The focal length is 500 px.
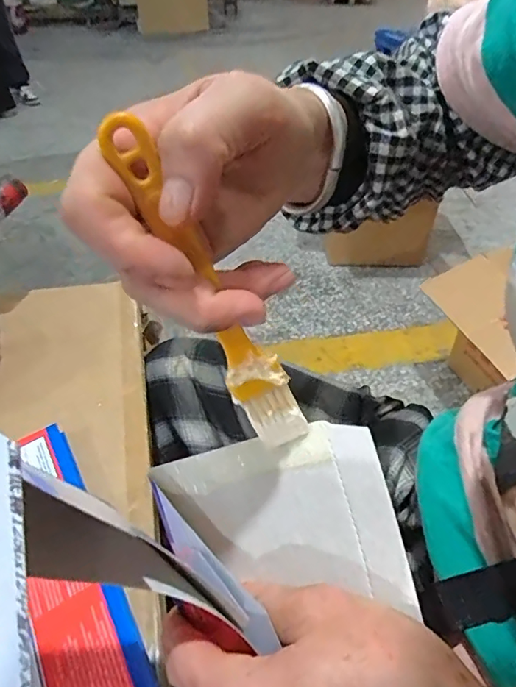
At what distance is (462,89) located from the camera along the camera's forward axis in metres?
0.28

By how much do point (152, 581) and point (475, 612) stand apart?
17.4 cm

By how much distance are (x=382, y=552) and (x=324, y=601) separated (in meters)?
0.03

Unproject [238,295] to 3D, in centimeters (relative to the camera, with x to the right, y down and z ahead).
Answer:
(-0.7, -1.7, 16.9)

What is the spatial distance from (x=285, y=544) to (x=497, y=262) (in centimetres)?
123.8

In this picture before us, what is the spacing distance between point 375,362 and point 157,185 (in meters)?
1.49

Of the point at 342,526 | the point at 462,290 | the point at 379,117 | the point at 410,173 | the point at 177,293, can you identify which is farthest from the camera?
the point at 462,290

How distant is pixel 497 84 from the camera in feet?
0.86

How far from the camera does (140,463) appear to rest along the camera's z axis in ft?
1.29

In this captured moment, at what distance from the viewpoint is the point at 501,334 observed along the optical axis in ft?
3.84

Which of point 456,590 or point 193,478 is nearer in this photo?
point 193,478

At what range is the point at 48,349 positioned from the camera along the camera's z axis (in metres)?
0.51

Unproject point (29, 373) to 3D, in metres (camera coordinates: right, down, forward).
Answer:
(-0.224, 0.029, 0.476)

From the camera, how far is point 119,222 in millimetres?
148

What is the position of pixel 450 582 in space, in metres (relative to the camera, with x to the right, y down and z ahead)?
(0.101, 0.126, 0.267)

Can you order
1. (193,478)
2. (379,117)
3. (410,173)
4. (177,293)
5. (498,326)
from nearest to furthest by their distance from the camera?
(177,293), (193,478), (379,117), (410,173), (498,326)

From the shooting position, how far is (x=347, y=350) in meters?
1.62

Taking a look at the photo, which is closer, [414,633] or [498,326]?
[414,633]

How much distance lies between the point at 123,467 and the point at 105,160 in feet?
0.95

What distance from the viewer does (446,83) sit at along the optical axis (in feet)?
0.93

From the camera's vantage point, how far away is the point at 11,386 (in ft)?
1.51

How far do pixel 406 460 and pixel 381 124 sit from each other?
24.9 centimetres

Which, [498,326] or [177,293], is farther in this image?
[498,326]
